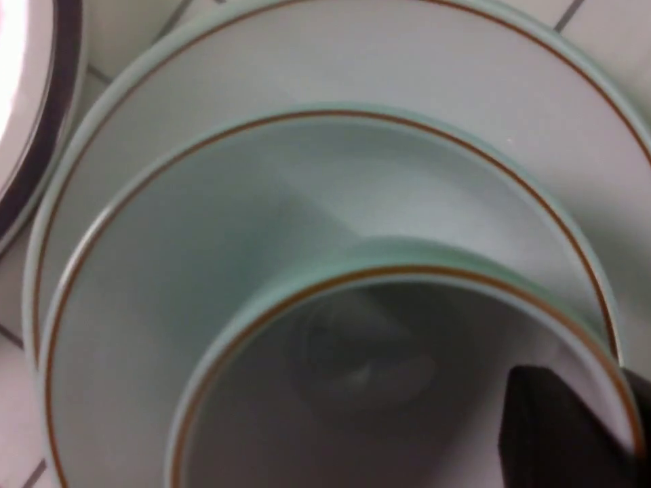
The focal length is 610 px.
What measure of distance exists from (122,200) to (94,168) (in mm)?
11

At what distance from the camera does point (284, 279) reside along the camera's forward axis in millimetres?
180

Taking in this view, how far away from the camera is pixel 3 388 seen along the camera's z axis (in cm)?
18.7

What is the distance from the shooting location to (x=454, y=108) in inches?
6.76

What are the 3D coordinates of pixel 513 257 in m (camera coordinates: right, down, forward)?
(0.055, 0.004, 0.177)

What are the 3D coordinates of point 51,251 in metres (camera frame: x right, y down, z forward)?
(-0.075, 0.002, 0.173)

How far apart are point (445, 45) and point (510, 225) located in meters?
0.054

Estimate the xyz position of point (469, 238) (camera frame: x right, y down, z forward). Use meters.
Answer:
(0.042, -0.001, 0.179)

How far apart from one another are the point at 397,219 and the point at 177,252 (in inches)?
2.53

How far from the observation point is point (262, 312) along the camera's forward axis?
0.590 feet

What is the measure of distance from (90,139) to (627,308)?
0.510ft

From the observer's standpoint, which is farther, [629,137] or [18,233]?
[18,233]

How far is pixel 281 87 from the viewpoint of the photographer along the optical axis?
176mm

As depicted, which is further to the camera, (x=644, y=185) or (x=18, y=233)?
(x=18, y=233)

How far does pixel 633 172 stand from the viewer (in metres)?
0.165

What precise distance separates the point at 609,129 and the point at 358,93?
0.069 meters

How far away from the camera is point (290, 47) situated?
17.3 centimetres

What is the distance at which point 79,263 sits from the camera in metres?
0.174

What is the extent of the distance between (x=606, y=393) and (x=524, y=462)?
2.3cm

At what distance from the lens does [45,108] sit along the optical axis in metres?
0.167
